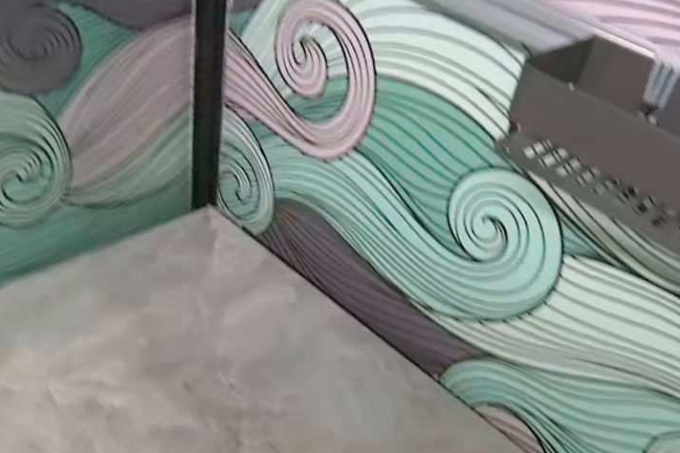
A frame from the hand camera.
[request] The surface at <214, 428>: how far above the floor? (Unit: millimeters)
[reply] 0 millimetres
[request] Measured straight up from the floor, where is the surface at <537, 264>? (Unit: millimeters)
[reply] 179 millimetres
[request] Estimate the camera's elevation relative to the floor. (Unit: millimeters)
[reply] 523 millimetres
